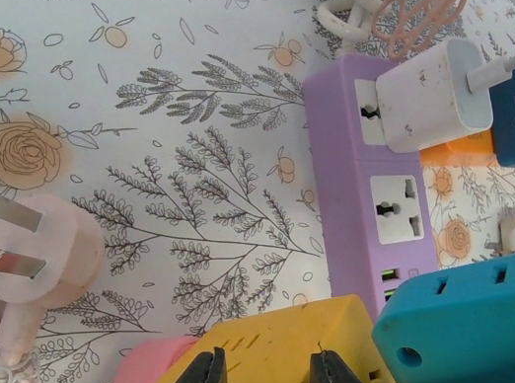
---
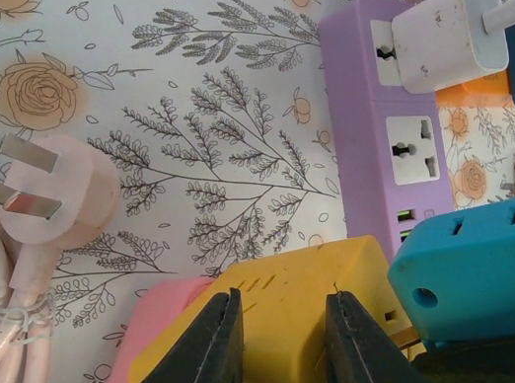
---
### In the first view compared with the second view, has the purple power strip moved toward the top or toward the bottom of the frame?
toward the bottom

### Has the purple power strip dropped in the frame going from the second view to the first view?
yes

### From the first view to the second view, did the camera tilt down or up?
down

